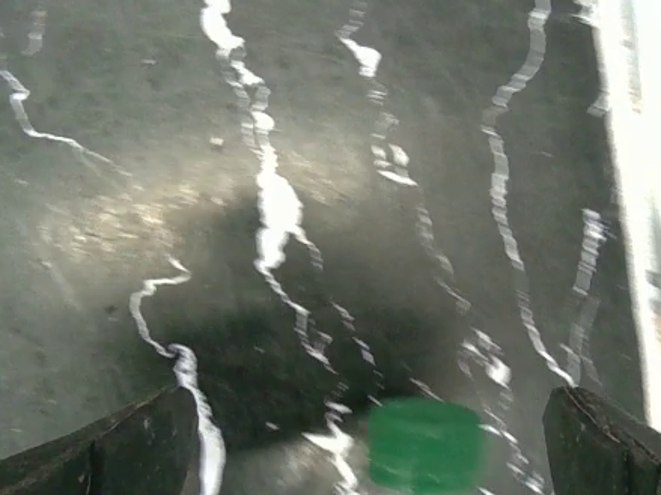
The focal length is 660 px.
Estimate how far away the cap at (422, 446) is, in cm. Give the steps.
Actual size ≈ 3.4 cm
Opposite edges: (369, 446), (482, 446)
Apparent size = 482 - 369 = 113 px
Distance from the camera = focal length × actual size / apparent size = 660 × 3.4 / 113 = 19.9 cm
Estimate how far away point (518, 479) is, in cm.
21.9
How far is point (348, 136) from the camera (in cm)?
19.1
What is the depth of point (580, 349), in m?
0.22
